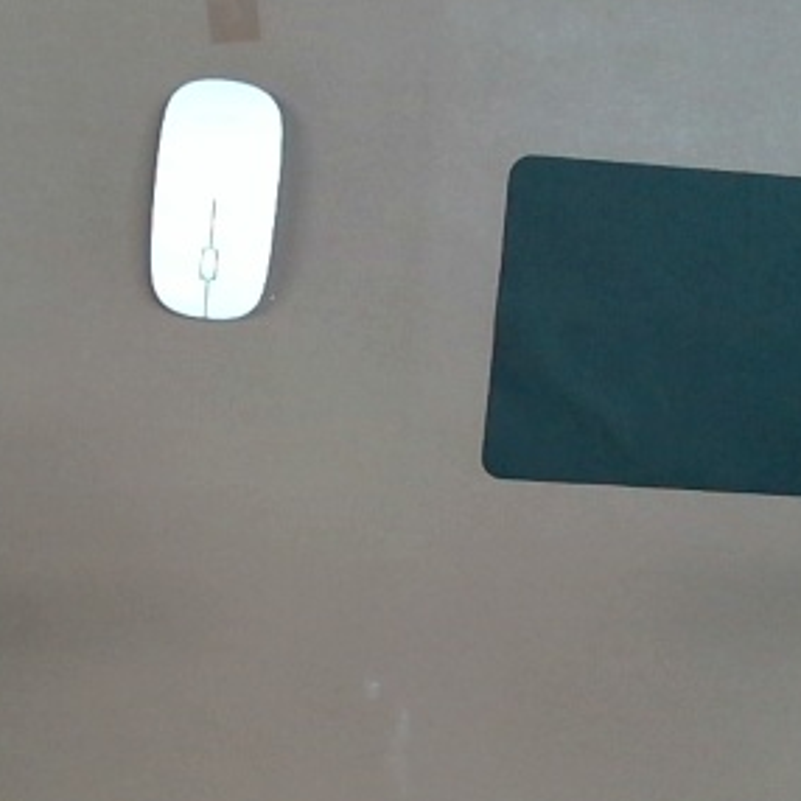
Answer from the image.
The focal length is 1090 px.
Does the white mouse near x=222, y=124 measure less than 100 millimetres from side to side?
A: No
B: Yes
B
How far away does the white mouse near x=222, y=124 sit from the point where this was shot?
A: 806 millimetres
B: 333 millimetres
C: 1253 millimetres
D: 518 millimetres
D
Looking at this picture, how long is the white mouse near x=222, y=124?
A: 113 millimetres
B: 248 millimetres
A
